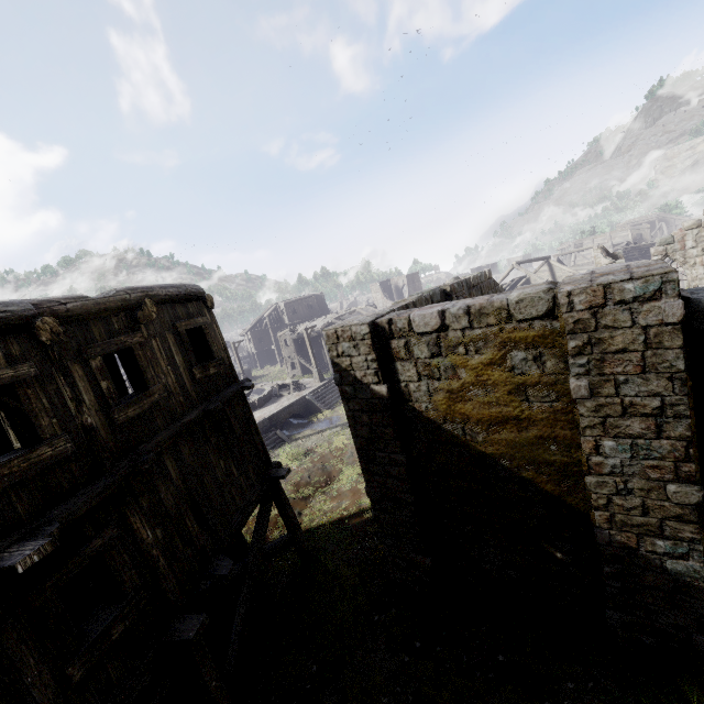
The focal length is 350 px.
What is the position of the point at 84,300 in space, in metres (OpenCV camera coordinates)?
(-4.65, -0.89, 6.11)

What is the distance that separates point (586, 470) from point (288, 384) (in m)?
24.5

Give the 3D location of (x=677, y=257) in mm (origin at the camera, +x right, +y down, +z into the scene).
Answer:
(17271, -4997, 18703)

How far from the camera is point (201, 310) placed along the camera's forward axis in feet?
30.5

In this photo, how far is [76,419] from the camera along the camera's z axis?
5.52 meters

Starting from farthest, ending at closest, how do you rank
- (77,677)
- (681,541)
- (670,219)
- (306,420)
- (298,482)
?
(670,219), (306,420), (298,482), (681,541), (77,677)

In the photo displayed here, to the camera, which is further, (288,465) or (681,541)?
(288,465)

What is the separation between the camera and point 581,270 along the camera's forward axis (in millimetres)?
42875

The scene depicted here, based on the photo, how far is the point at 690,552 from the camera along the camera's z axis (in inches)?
204

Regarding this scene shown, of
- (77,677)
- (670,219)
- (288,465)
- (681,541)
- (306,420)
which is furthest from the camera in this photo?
(670,219)

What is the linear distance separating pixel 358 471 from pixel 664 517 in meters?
14.1

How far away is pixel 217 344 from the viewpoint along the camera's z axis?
9547 millimetres

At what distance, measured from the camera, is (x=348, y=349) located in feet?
25.3

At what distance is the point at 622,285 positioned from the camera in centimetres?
469

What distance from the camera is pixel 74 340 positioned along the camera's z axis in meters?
5.82

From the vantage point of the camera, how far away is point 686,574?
5.27 metres

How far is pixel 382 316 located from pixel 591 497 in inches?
194

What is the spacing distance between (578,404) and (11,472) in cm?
791

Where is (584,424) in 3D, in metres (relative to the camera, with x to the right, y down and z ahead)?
(3.60, 1.12, 5.45)

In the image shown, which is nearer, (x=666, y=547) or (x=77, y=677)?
(x=77, y=677)

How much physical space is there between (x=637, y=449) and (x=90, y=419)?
8429 millimetres

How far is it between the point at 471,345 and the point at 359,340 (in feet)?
7.53

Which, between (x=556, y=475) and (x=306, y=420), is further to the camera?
(x=306, y=420)
